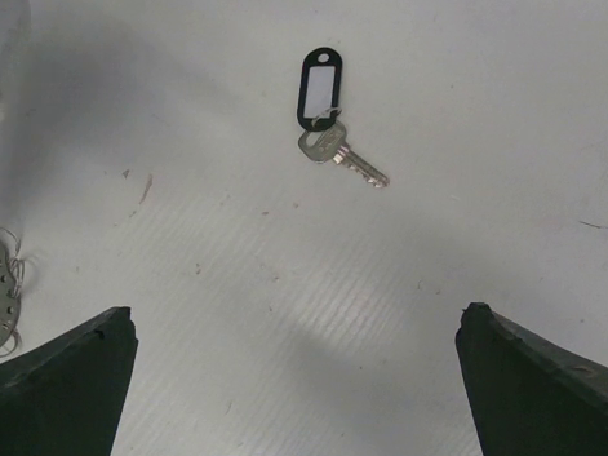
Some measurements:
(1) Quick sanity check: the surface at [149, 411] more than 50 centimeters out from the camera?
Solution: No
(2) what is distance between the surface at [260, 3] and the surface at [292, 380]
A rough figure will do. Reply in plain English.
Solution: They're about 21 centimeters apart.
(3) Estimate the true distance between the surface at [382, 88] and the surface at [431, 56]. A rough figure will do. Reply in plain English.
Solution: The distance is about 3 centimeters.
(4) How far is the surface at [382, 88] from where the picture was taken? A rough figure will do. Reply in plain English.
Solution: Roughly 30 centimeters from the viewpoint.
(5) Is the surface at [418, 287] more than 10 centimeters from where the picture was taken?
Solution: Yes
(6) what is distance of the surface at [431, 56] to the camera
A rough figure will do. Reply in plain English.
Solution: Looks like 30 centimeters.
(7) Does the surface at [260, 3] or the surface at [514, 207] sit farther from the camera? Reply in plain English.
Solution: I think the surface at [260, 3].
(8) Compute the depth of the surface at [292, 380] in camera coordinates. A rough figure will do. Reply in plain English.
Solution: Looks like 28 centimeters.
